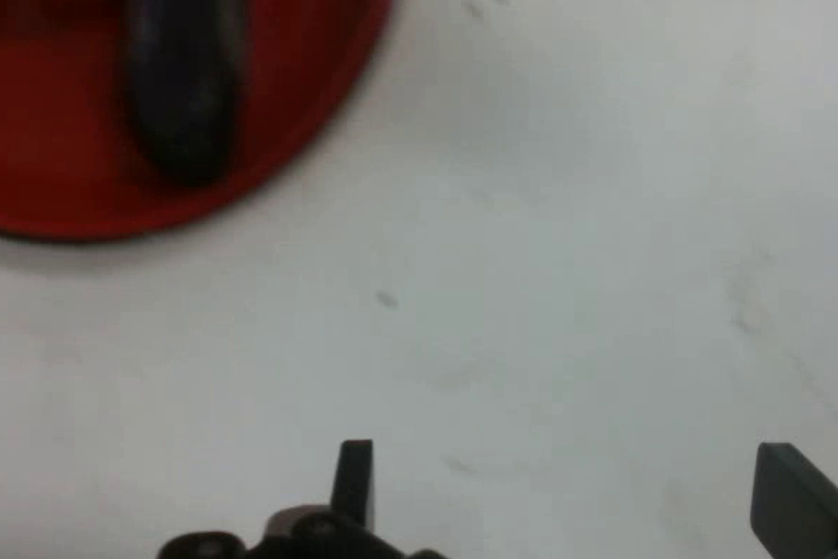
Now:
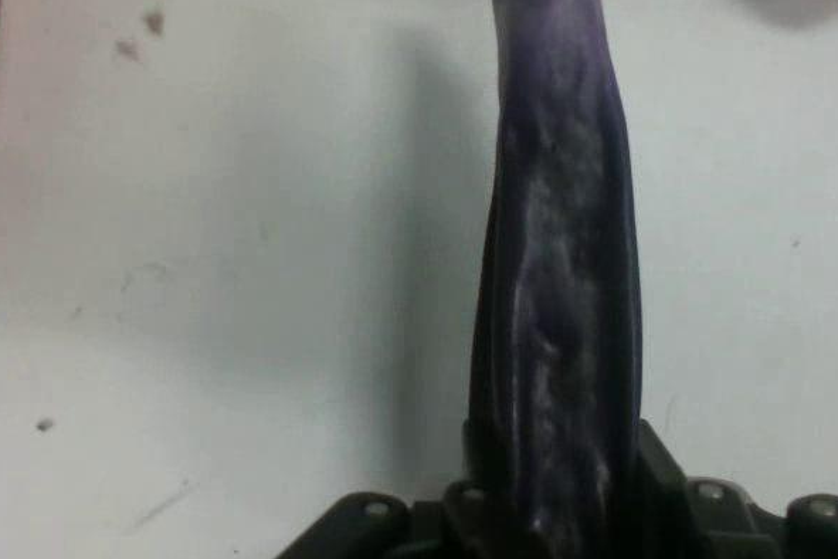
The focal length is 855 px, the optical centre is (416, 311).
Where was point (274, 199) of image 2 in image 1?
[577, 142]
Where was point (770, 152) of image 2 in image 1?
out of view
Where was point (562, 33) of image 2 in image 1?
out of view
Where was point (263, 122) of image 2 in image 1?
[578, 79]
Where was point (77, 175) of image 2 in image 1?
[432, 104]
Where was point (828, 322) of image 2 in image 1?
out of view
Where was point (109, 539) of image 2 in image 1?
[423, 379]
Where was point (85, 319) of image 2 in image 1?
[425, 216]
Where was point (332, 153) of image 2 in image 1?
[628, 111]
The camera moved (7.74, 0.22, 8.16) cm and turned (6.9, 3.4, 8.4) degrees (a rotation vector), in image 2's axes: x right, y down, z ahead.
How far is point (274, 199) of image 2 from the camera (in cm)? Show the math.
Match in image 1: (577, 142)
Lens distortion: small
Without the rotation = (577, 142) rotated by (-6.9, -3.4, -8.4) degrees = (505, 230)
Shift in x = 505 - 274 = 231 px
Pixels from centre = 505 - 416 = 89 px
Depth = (focal length * move right - pixels from centre * move ahead) / shift = (855 * 7.74 - 89 * 8.16) / 231 = (6617.7 - 726.24) / 231 = 5891.46 / 231 = 25.5 cm
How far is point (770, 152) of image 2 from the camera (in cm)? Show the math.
Match in image 1: out of view, so can't triangulate
Depth: about 26.9 cm
